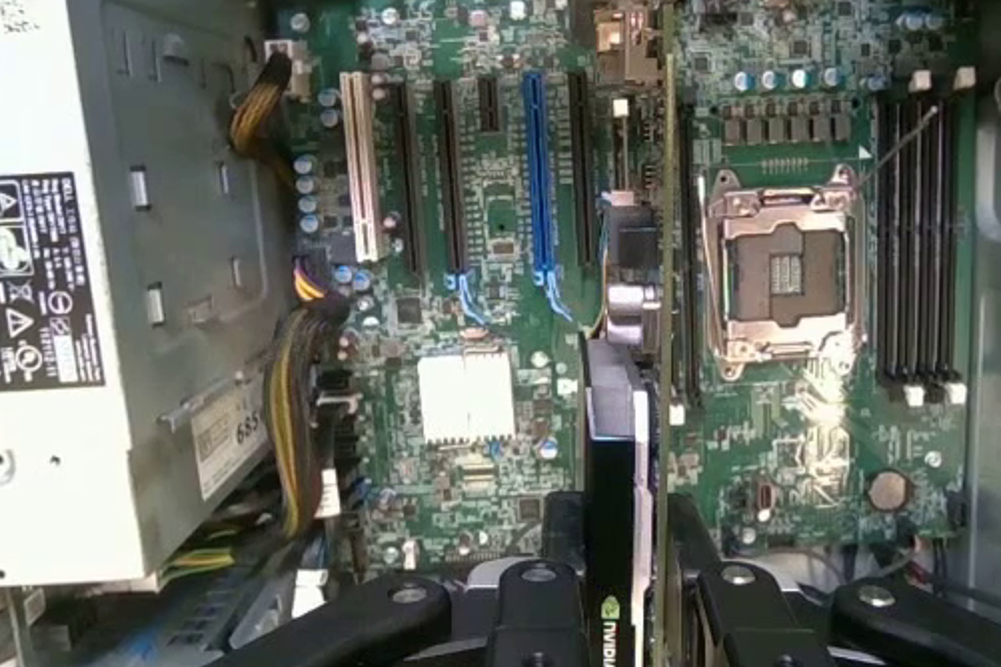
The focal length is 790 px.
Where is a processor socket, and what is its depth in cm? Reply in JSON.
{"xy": [784, 246], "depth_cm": 37.4}
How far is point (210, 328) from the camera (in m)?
0.30
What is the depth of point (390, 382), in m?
0.39
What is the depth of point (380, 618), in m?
0.10
